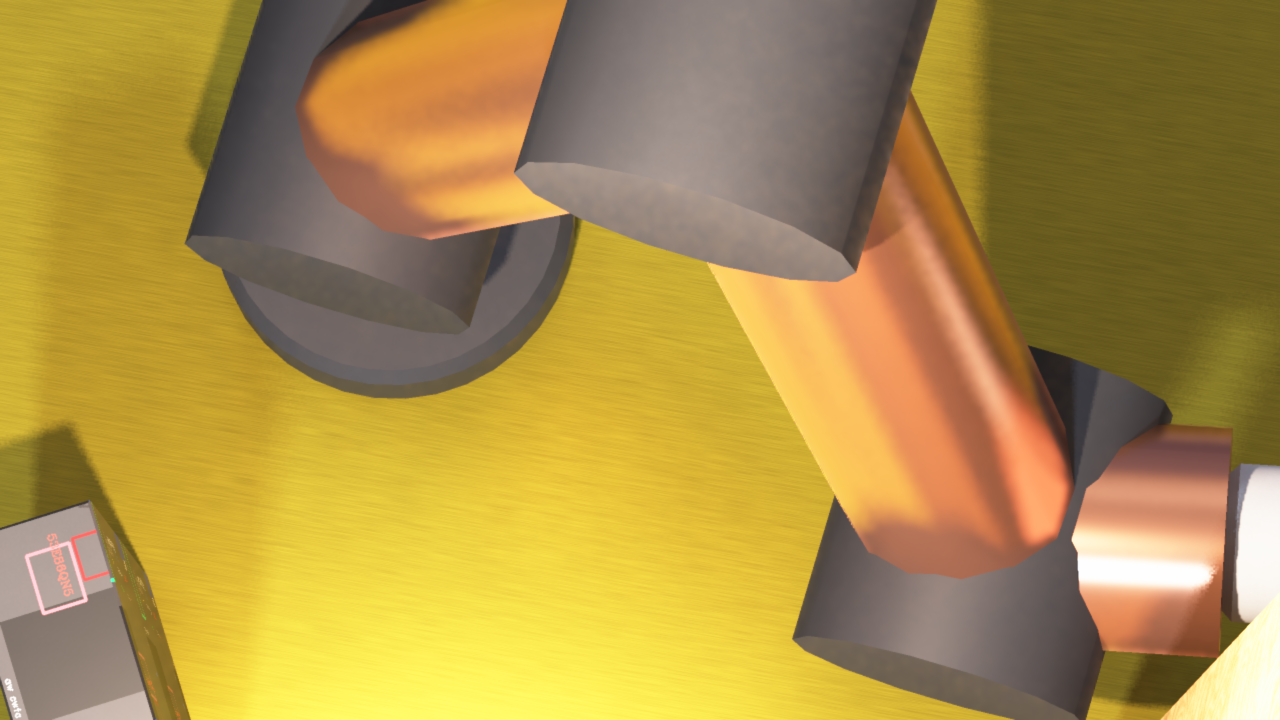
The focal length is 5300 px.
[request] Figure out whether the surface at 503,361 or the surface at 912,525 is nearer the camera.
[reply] The surface at 912,525
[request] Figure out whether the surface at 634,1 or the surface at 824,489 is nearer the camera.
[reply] The surface at 634,1
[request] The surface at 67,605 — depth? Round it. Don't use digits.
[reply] One hundred fifty centimetres
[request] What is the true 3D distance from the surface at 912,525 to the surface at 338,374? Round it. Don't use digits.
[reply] Twenty-six centimetres
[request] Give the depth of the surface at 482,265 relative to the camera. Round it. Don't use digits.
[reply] One hundred fifty-five centimetres
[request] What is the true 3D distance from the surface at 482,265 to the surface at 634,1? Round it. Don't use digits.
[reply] Twenty-nine centimetres
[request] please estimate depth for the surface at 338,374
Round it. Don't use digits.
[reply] One hundred sixty-six centimetres
